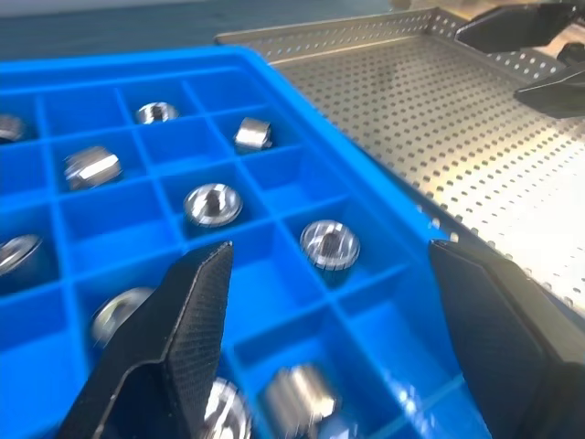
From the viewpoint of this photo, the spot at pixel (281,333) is 16 cm away.
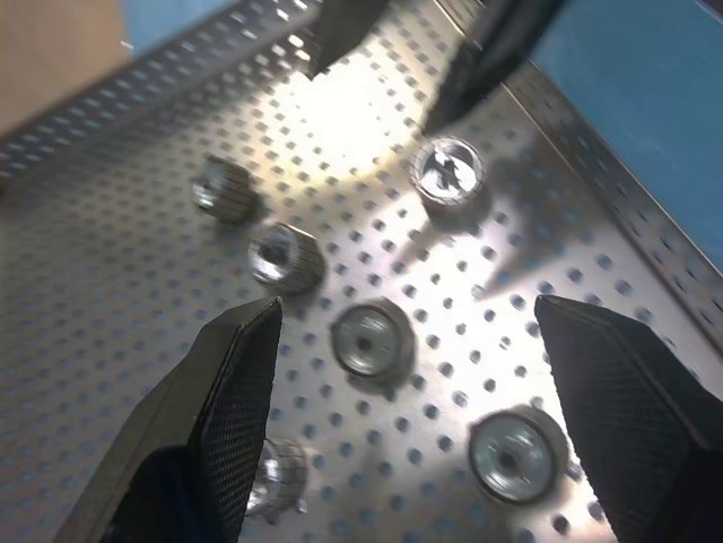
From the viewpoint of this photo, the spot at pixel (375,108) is 29 cm away.
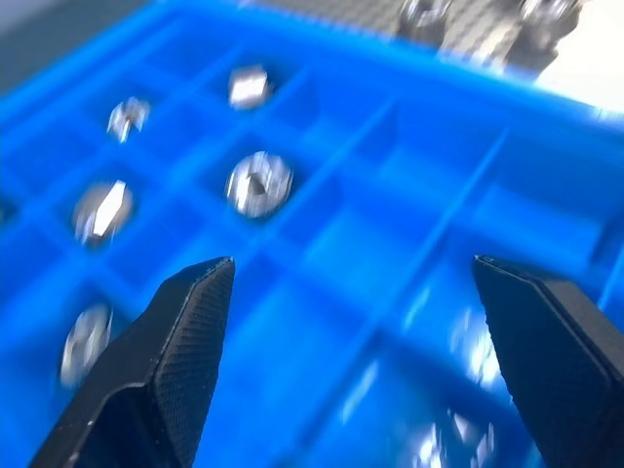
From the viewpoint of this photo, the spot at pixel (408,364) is 14 cm away.
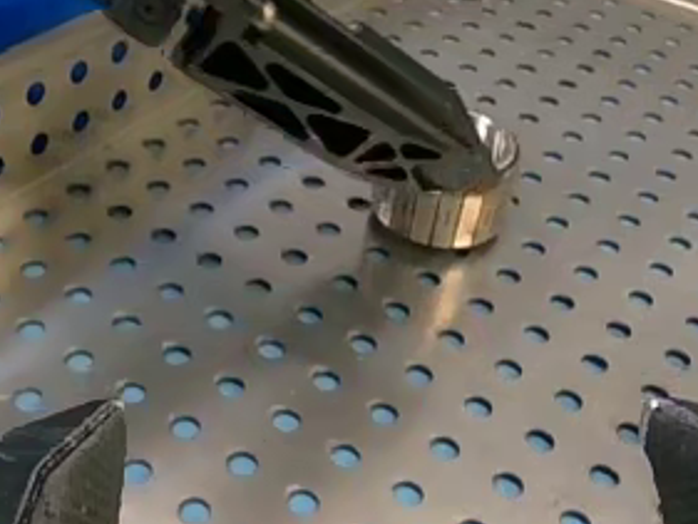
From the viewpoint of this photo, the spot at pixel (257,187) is 27 cm away.
